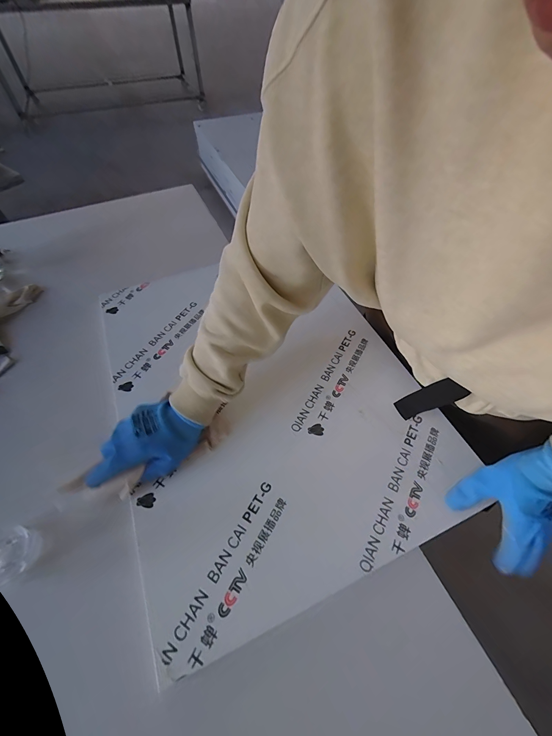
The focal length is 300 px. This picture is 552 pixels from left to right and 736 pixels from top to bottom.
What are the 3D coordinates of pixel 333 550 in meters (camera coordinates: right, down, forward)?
(0.071, 0.226, 0.377)

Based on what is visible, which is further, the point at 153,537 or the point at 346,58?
the point at 153,537

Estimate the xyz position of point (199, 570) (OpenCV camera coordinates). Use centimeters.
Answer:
(-9.2, 24.1, 36.4)

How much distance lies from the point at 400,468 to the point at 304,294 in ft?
0.913

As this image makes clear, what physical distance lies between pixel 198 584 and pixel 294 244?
39.0 centimetres

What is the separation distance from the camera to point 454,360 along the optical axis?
0.882 ft

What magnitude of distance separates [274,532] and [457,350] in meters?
0.302

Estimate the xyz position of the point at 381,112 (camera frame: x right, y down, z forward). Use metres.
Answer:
(0.058, -0.141, 0.168)

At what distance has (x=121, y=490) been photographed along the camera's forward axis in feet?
1.321

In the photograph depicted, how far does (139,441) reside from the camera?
391mm

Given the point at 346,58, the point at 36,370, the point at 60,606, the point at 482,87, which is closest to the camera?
the point at 482,87

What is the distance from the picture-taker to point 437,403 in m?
0.398

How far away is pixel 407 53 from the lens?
0.500 ft

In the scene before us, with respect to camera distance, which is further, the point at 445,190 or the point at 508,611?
the point at 508,611

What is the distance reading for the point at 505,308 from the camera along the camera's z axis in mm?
195

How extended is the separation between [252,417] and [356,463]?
0.168 m

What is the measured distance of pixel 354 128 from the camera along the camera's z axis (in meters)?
0.195

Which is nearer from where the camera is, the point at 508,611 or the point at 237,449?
the point at 237,449

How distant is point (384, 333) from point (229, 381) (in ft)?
1.075

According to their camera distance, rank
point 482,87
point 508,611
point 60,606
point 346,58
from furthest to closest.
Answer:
point 508,611, point 60,606, point 346,58, point 482,87

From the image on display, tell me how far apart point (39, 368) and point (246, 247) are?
1.657 ft

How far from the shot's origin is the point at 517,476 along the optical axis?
1.129 ft

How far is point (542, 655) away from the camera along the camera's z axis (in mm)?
1125
